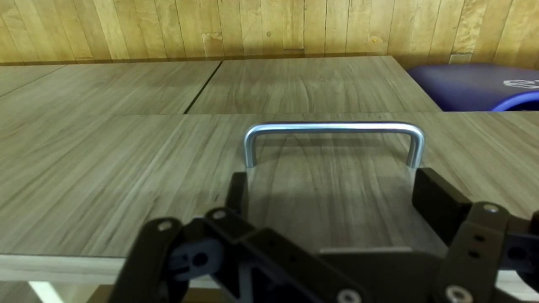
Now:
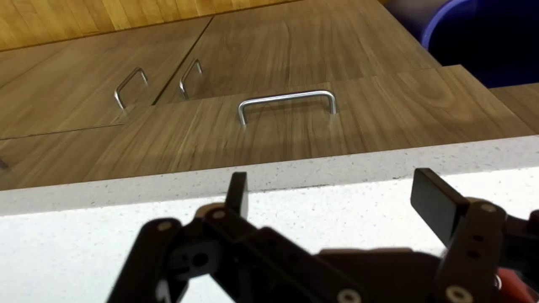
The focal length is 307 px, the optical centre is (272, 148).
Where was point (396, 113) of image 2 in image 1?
hidden
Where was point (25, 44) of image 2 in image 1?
[7, 61]
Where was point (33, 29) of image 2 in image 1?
[20, 46]
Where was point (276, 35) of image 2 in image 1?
[294, 100]
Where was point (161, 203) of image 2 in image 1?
out of view
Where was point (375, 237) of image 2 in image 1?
out of view
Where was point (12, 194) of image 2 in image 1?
out of view
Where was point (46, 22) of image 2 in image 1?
[36, 41]
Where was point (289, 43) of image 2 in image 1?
[310, 113]
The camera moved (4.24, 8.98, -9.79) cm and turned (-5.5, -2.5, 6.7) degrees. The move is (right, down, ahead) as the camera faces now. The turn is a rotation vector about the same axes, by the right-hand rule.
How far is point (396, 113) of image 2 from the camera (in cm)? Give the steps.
In image 1: hidden, so can't triangulate
Depth ~ 31.7 cm
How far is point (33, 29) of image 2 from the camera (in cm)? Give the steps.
In image 1: (20, 46)
Lens distortion: small
With the camera's turn undone = (20, 46) rotated by (5.5, 2.5, -6.7) degrees = (22, 46)
Disparity in y = 46 - 29 = 17 px
Pixels from centre = 46 - 148 = -102 px
Depth = (focal length * move down - pixels from centre * move ahead) / disparity = (307 * 8.98 - (-102) * (-9.79)) / 17 = (2756.86 - 998.58) / 17 = 1758.28 / 17 = 103.4 cm
